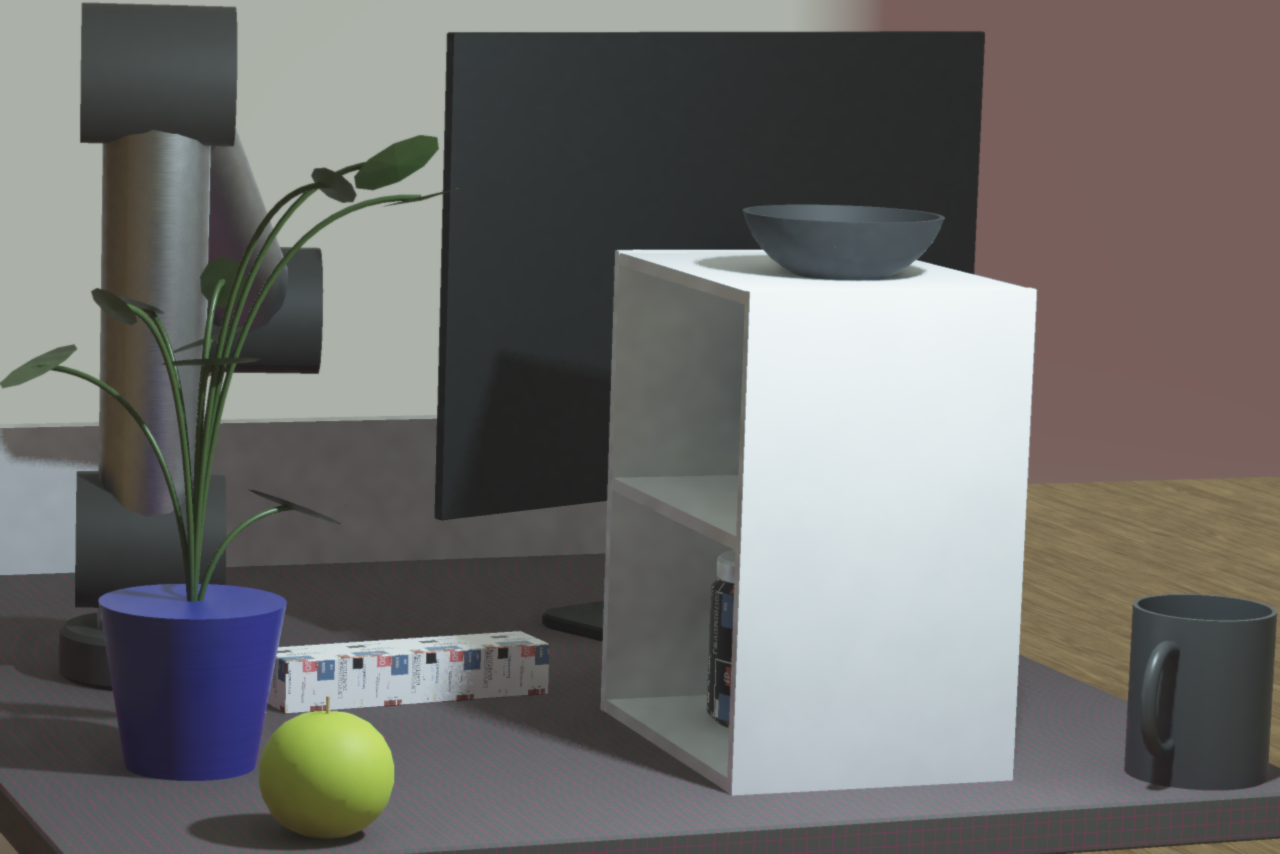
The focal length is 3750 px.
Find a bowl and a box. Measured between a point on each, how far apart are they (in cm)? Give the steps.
Bowl: at (842, 241), depth ~ 229.7 cm
Box: at (409, 671), depth ~ 250.6 cm
Gap in the image plane ~ 39.2 cm
Depth gap = 250.6 - 229.7 = 20.9 cm
Total distance = sqrt(gap in the image plane**2 + depth gap**2) = sqrt(39.2**2 + 20.9**2) = 44.4 cm
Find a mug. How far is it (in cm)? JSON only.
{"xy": [1200, 691], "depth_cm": 233.3}
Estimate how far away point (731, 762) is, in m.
2.287
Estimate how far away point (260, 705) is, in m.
2.295
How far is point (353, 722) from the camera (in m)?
2.142
